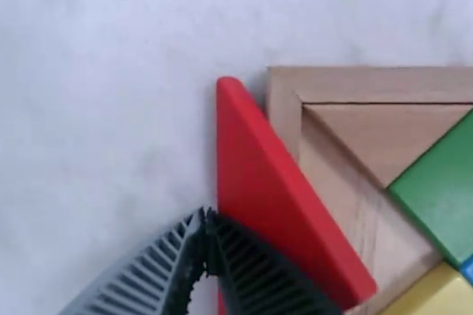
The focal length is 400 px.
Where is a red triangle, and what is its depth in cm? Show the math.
Pixel: (266, 194)
Edges: (216, 125), (334, 302)
Span in pixels = sqrt((334 - 216)**2 + (302 - 125)**2) = 213 px
Actual span ~ 4.9 cm
Distance = focal length * actual span / span in pixels = 400 * 4.9 / 213 = 9.2 cm
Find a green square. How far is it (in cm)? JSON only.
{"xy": [454, 191], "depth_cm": 10.6}
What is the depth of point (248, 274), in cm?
9.4
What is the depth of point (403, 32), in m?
0.10
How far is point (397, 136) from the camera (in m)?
0.10
